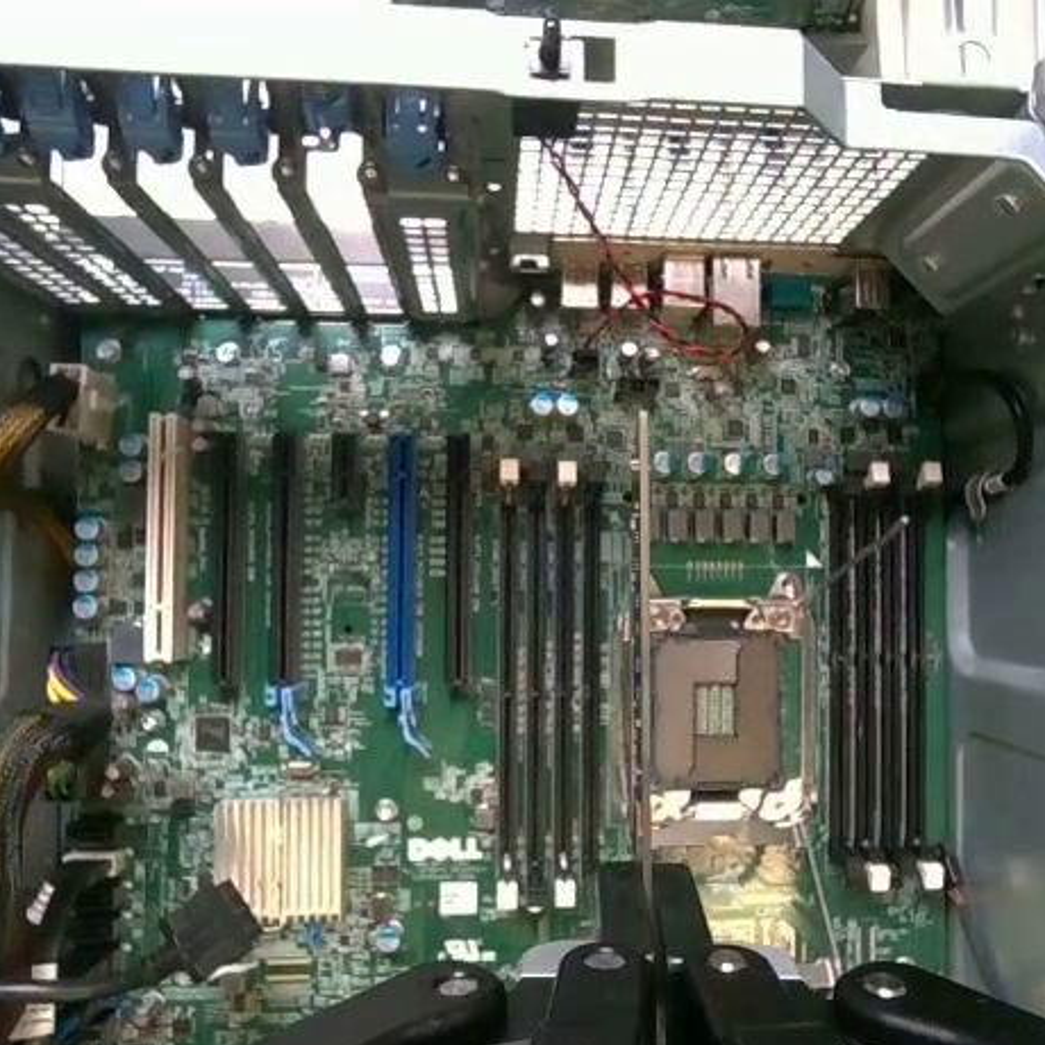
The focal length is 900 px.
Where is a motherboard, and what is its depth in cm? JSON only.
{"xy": [357, 589], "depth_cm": 32.7}
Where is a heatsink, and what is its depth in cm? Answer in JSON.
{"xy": [276, 846], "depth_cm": 31.6}
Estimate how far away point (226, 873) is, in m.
0.31
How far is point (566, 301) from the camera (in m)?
0.32
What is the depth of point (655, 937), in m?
0.12
